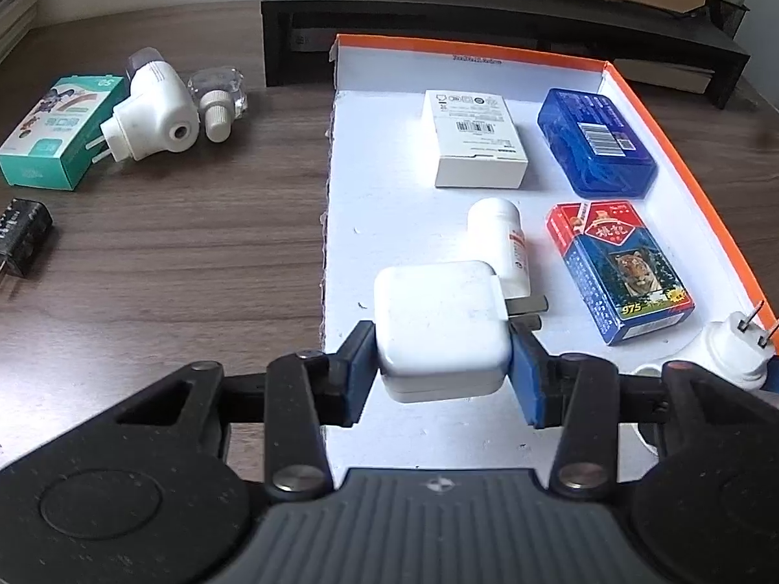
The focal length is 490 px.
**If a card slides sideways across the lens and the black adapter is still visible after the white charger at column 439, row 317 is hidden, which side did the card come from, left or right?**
right

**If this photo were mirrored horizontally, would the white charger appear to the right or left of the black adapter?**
left

